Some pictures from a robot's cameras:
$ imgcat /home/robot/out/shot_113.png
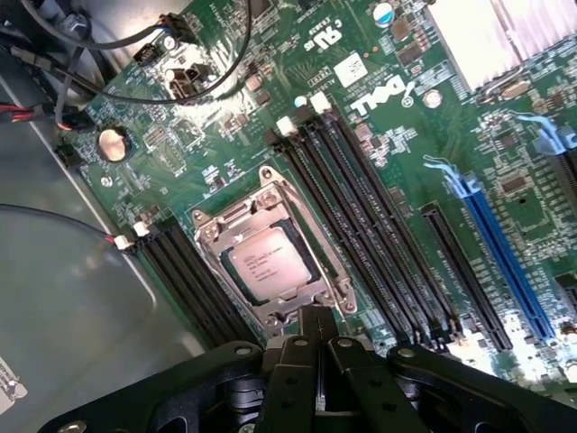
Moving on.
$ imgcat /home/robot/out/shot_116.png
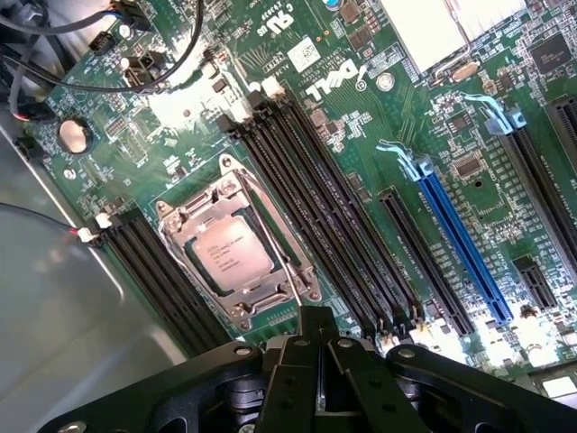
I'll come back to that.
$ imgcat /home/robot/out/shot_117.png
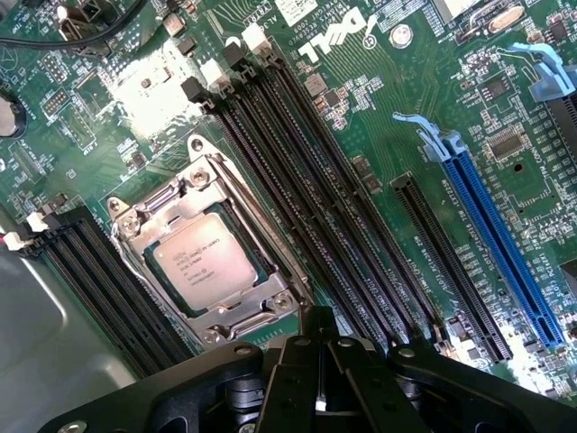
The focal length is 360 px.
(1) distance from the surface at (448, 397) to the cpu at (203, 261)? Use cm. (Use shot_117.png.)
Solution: Approximately 11.5 cm.
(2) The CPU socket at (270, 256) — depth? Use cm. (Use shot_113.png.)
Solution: The depth is 21.2 cm.
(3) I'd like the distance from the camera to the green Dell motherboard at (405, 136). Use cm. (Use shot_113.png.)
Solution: 17.7 cm.
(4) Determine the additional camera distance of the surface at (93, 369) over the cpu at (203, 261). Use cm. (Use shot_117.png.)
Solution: 3.0 cm farther.
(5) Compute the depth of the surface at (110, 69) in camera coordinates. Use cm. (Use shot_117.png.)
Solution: It's 15.8 cm away.
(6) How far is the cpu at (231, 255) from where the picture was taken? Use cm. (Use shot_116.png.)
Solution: Depth: 21.3 cm.
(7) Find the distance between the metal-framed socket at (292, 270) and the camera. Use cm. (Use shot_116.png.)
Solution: Roughly 20.9 cm.
